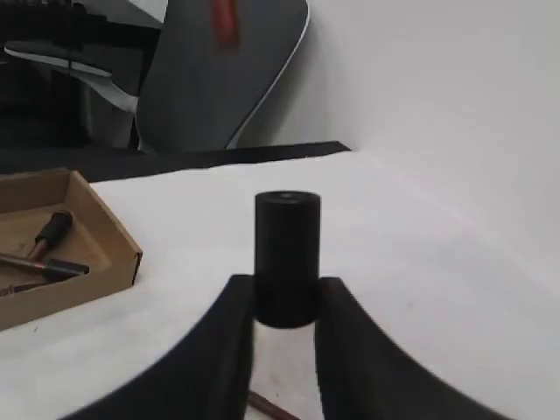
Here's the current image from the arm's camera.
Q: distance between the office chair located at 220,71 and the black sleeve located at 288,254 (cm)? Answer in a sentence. The Euclidean distance from the office chair located at 220,71 to the black sleeve located at 288,254 measures 96.0 cm.
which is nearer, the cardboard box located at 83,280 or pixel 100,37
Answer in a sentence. The cardboard box located at 83,280 and pixel 100,37 differ in depth, and the closer of them is the cardboard box located at 83,280.
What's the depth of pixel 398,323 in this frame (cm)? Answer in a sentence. The distance between the lens and pixel 398,323 is 47.6 cm.
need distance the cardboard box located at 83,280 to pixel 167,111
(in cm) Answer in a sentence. In the real scene, the cardboard box located at 83,280 and pixel 167,111 are separated by 83.9 cm, point to point.
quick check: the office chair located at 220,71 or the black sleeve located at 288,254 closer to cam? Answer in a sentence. Of the office chair located at 220,71 and the black sleeve located at 288,254, nearest the camera position is the black sleeve.
